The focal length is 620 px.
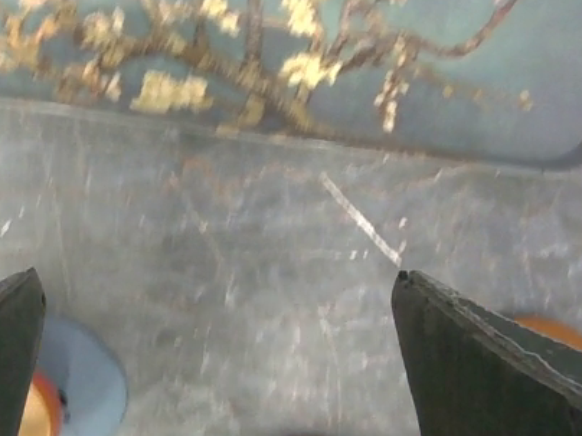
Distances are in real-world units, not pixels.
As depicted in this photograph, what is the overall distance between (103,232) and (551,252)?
0.870ft

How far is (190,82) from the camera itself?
36.2 cm

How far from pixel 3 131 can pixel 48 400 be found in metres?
0.160

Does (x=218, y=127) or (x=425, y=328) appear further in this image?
(x=218, y=127)

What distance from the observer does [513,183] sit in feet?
1.266

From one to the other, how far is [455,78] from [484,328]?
0.973 ft

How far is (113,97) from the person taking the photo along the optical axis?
1.171 ft

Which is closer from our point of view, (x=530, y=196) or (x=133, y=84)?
(x=133, y=84)

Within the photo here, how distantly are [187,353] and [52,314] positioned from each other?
0.083m

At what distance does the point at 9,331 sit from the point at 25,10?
0.293 meters

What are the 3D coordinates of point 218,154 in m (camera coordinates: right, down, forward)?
(-0.044, -0.037, 0.367)

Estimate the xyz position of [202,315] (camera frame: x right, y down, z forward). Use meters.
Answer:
(-0.053, 0.057, 0.362)

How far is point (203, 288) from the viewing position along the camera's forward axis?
362 millimetres

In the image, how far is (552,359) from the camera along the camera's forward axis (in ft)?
0.312

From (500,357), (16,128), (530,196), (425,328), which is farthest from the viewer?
(530,196)

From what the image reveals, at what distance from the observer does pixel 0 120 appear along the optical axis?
35.3 centimetres

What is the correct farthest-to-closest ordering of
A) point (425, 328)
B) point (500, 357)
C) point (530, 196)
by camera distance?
point (530, 196) → point (425, 328) → point (500, 357)

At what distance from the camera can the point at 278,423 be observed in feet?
1.193

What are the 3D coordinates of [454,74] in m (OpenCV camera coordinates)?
(0.095, -0.085, 0.379)

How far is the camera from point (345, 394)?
0.369 meters

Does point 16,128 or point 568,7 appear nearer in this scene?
point 16,128

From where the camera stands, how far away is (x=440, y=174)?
1.250 feet

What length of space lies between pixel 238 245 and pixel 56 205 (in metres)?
0.110
